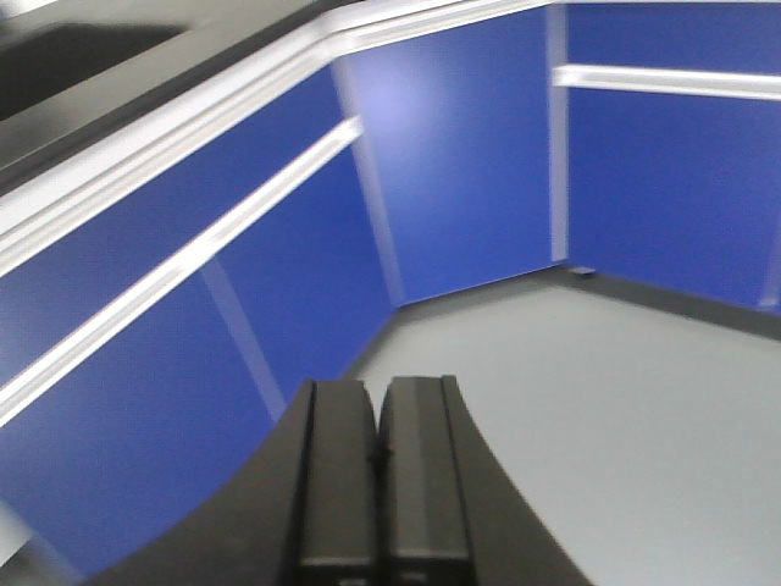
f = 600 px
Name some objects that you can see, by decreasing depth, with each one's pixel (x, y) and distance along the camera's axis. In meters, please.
- blue kitchen cabinet: [674, 192]; 1.139 m
- blue kitchen cabinet: [455, 123]; 1.036 m
- blue kitchen cabinet: [308, 280]; 0.963 m
- blue kitchen cabinet: [735, 37]; 0.918 m
- blue kitchen cabinet: [154, 421]; 0.796 m
- blue kitchen cabinet: [42, 300]; 0.645 m

